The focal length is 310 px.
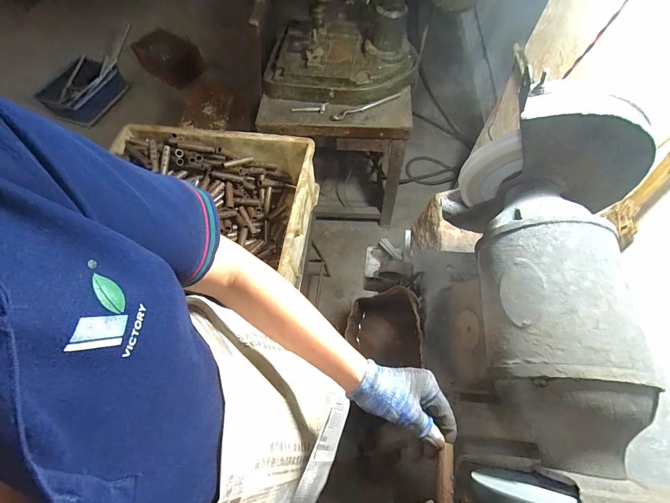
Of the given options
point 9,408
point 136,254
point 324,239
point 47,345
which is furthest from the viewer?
point 324,239

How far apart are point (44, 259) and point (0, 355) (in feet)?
0.226

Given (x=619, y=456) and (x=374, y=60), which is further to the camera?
(x=374, y=60)

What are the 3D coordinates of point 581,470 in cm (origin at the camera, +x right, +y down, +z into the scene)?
(23.7, 21.1, 30.4)

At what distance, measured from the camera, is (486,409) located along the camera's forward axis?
1.748ft

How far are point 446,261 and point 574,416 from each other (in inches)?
14.31

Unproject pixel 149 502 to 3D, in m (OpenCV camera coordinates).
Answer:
(-0.113, 0.153, 0.192)

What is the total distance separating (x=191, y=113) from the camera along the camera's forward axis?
4.636 feet

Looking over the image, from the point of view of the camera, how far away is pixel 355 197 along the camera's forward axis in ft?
5.534

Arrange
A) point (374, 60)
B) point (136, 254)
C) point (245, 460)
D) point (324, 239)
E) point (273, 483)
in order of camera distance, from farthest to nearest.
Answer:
point (324, 239), point (374, 60), point (273, 483), point (245, 460), point (136, 254)

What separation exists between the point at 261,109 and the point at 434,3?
610 mm

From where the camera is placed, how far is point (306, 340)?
36.0 centimetres

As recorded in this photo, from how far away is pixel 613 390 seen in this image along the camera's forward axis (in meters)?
0.292

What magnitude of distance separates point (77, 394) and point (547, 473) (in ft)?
1.350

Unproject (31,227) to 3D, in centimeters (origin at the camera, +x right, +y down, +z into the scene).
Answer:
(-15.5, -1.2, 16.1)

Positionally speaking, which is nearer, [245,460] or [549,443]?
[245,460]

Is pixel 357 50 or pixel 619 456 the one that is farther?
pixel 357 50

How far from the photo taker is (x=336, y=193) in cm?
165.4

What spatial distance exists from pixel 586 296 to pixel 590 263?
0.039 meters

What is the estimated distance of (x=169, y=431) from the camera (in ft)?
0.713

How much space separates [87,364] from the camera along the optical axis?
6.61 inches

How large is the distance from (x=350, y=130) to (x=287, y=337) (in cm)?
83.5

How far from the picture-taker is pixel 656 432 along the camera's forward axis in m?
0.735
